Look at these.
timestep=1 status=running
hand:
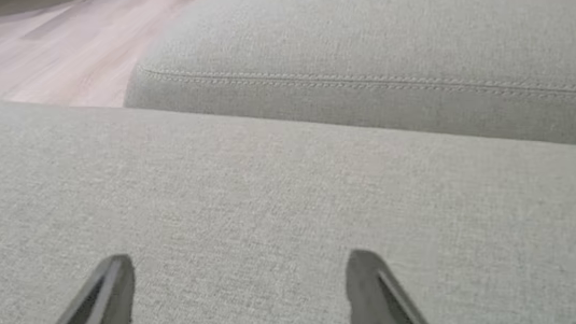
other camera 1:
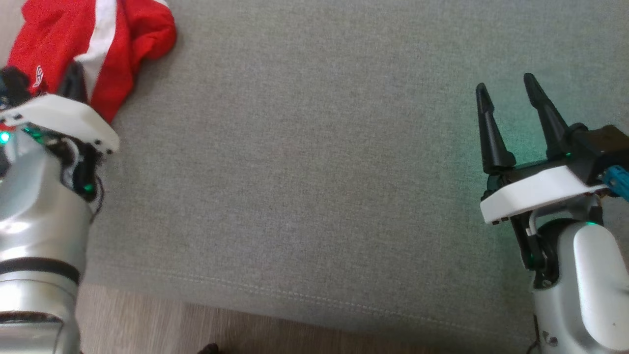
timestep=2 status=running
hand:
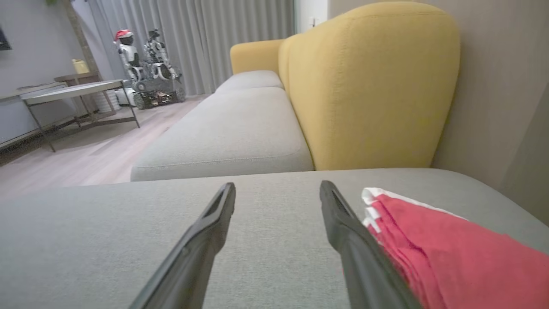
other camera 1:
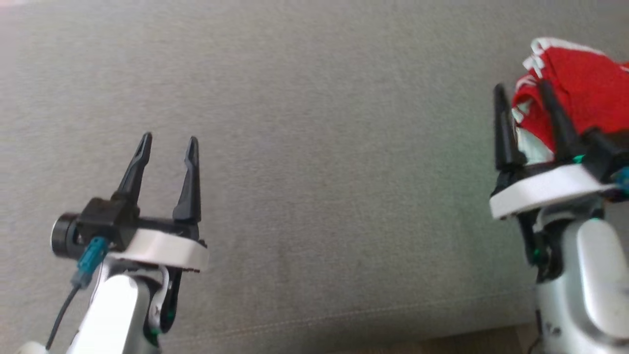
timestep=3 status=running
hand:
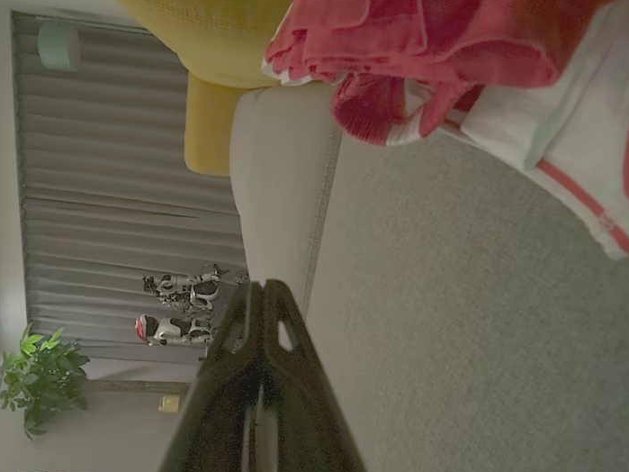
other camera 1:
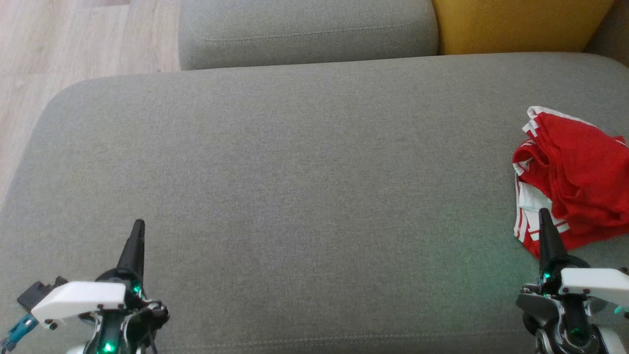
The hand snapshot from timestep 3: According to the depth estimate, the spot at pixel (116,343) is 163.4 inches from the camera.
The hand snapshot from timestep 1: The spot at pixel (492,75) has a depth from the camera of 18.9 inches.
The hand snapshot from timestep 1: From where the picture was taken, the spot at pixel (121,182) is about 11.7 inches away.
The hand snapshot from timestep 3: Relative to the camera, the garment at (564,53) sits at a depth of 4.6 inches.
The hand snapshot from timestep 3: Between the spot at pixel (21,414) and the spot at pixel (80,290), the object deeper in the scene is the spot at pixel (80,290).
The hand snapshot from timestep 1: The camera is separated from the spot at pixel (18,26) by 73.6 inches.
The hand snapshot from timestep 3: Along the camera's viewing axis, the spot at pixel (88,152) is 142.0 inches out.
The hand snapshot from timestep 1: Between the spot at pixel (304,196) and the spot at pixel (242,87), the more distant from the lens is the spot at pixel (242,87).
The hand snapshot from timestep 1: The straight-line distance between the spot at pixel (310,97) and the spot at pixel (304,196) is 9.9 inches.
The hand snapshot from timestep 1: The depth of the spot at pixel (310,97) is 20.2 inches.
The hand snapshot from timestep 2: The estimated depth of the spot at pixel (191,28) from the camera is 124.1 inches.
